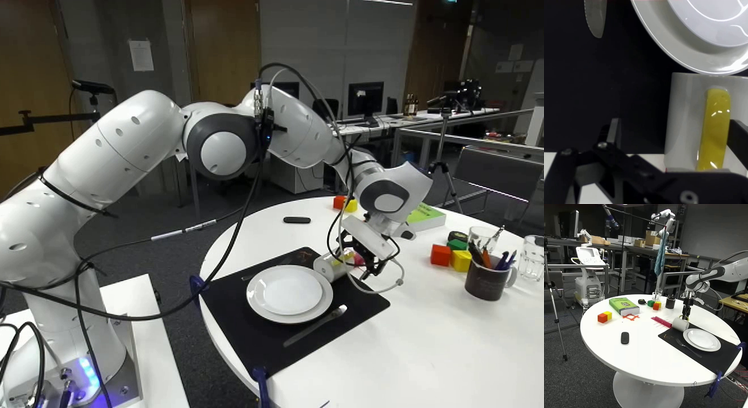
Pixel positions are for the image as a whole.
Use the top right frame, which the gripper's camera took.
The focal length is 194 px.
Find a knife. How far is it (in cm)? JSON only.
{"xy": [595, 19], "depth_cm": 18.2}
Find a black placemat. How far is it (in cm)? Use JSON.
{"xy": [569, 85], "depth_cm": 18.4}
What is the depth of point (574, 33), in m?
0.177
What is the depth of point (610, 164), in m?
0.097
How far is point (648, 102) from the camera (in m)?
0.219
